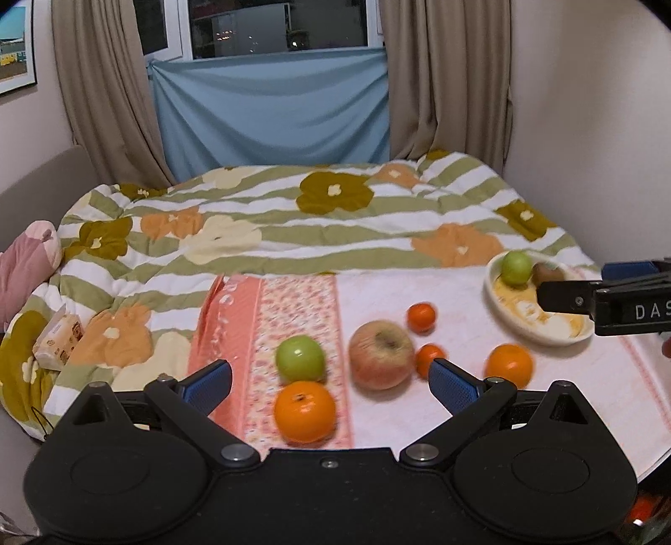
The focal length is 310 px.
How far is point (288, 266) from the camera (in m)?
0.820
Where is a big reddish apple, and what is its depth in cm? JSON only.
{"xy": [381, 354], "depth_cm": 29.0}
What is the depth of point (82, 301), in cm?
66.5
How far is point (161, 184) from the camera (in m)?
1.327
